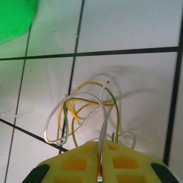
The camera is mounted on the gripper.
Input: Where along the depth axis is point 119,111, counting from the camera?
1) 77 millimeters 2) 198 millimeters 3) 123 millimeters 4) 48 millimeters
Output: 3
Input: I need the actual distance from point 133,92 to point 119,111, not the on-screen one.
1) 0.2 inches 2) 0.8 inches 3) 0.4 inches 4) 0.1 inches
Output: 2
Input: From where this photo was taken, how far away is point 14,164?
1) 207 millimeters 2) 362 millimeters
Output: 1
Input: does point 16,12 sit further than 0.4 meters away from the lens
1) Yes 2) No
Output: 2
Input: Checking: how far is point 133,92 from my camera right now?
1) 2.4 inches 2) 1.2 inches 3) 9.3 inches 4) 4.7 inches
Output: 4
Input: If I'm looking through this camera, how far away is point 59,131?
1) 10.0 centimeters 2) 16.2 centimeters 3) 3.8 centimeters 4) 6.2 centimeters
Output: 2
